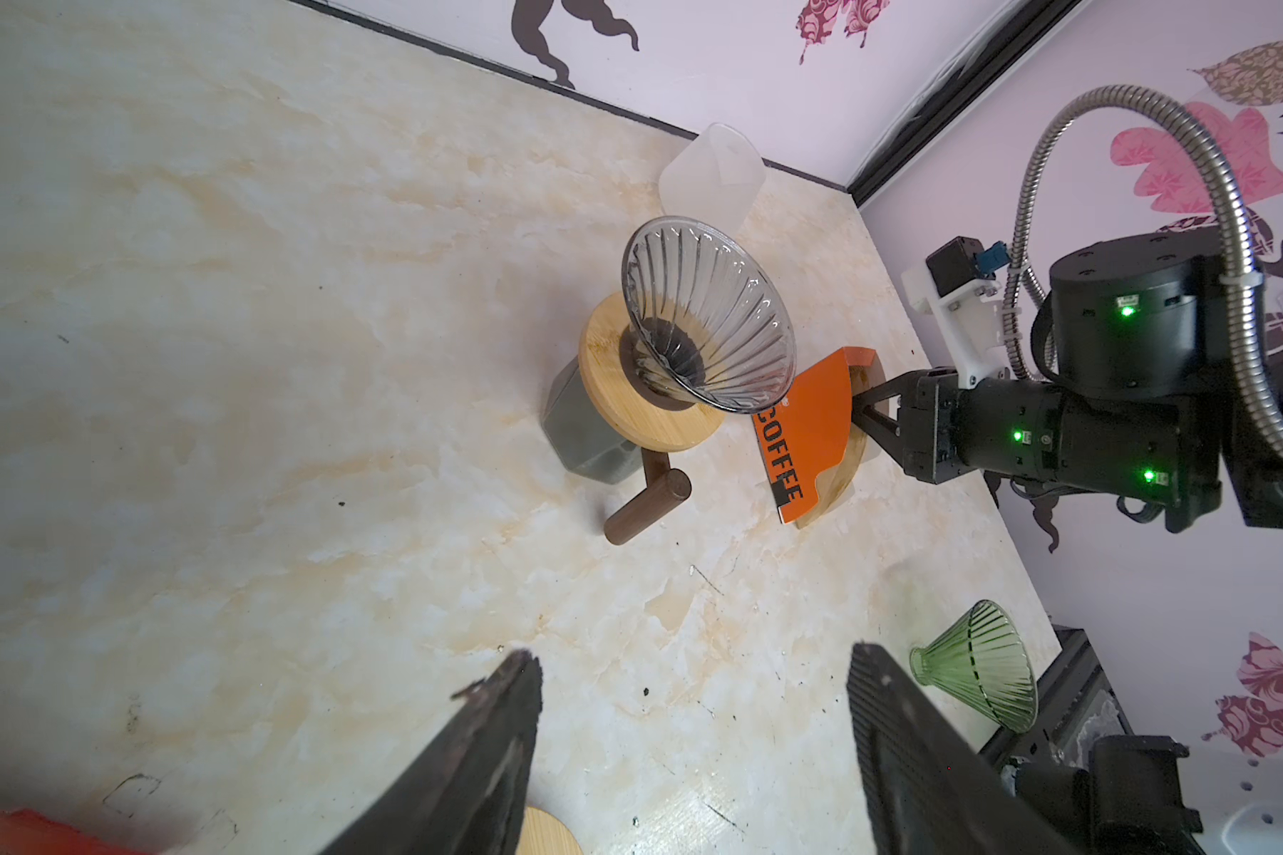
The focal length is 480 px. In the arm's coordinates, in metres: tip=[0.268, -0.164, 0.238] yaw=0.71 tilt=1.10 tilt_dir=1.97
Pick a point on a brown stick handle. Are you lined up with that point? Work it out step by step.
Brown stick handle: at (667, 491)
Going straight down, the gripper lands at: (472, 707)
Offset right in the image ≈ 0.068 m
Offset up in the image ≈ 0.099 m
Image right, in the arm's axes = (cos(yaw), sin(yaw)) = (cos(0.71), sin(0.71)) = (0.758, 0.652)
Image up, in the arm's axes = (-sin(yaw), cos(yaw)) = (-0.652, 0.758)
Move = offset right × image right + offset up × image up = 0.068 × (0.758, 0.652) + 0.099 × (-0.652, 0.758) = (-0.013, 0.119) m
Target = tip + move = (0.268, -0.164) + (-0.013, 0.119) = (0.255, -0.045) m
Distance to move = √((-0.013)² + 0.119²) = 0.120 m
Lined up (within 0.02 m)? 0.120 ≥ 0.02, so no
